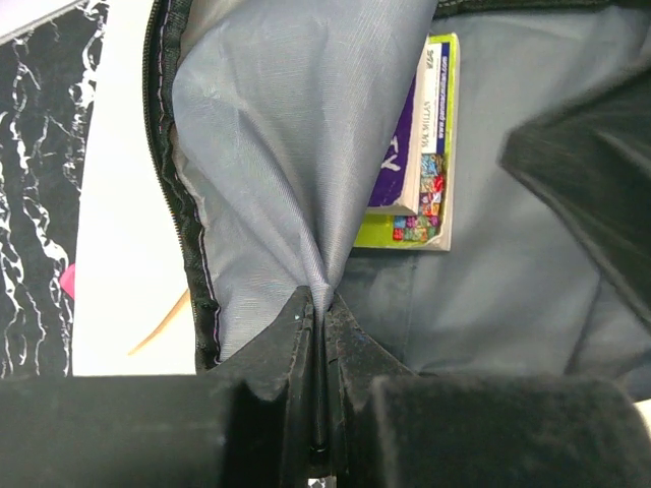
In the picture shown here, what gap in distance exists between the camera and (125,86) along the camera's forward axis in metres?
0.386

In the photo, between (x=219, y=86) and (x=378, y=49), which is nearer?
(x=378, y=49)

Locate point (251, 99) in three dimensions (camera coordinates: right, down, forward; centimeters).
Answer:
(-3.0, -5.9, 18.0)

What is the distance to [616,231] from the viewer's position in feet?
0.338

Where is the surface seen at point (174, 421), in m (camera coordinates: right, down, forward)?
(-0.011, 0.013, 0.031)

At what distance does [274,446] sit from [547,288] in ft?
0.808

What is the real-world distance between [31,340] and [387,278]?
33.9 cm

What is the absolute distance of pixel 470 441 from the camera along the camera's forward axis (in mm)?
31

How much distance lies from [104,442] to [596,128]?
11.8 centimetres

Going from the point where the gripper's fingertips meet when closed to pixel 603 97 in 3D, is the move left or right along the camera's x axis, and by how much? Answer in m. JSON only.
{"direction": "right", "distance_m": 0.068}

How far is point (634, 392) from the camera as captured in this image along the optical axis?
21.3cm

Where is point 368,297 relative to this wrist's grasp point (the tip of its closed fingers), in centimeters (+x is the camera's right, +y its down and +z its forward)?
(3.1, 1.6, 14.1)

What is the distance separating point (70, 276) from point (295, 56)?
0.309 metres

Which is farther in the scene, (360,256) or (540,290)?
(360,256)

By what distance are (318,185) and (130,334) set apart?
242mm

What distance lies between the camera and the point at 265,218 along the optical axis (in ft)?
0.522

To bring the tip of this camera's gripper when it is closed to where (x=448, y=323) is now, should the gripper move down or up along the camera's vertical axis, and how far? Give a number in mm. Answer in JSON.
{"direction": "down", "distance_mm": 30}

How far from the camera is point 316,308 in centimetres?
12.7

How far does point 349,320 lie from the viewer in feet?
0.370

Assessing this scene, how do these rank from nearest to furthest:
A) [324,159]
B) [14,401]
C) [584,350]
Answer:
[14,401], [324,159], [584,350]

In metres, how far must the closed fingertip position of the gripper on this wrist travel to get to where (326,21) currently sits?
0.106

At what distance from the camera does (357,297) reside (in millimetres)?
293

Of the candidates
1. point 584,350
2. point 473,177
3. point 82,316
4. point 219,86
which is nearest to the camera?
point 219,86

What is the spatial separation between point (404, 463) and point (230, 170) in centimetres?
15.7

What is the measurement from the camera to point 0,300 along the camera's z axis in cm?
41.7

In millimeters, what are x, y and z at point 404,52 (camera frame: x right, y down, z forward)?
(29, -71, 163)

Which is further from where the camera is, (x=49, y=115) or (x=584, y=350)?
(x=49, y=115)
